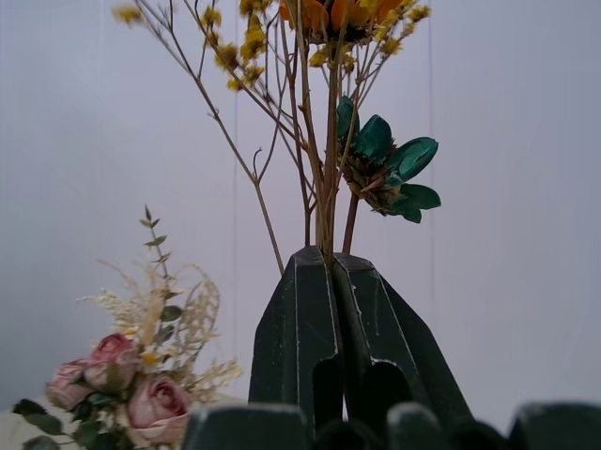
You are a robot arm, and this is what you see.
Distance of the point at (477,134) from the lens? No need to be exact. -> About 583 millimeters
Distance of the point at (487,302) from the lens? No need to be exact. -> About 578 millimeters
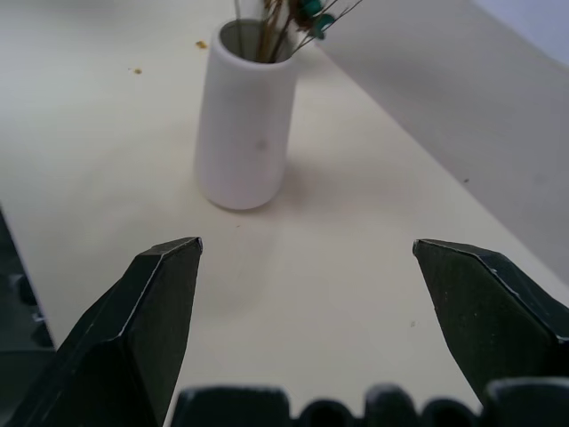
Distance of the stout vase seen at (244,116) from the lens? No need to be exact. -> About 233 millimeters
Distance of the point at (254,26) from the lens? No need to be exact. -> About 233 millimeters
